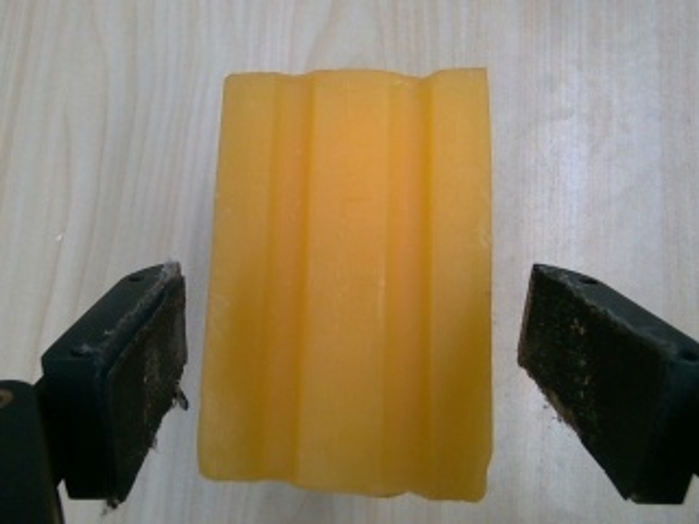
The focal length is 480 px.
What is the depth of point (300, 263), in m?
0.118
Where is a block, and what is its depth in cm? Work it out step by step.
Pixel: (346, 295)
Opposite edges: (346, 70), (346, 492)
Size in the image = 492 - 70 = 422 px
Physical size ≈ 10.4 cm
Distance from the camera = focal length * physical size / size in the image = 480 * 10.4 / 422 = 11.8 cm
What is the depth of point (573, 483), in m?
0.182
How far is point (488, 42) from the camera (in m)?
0.210
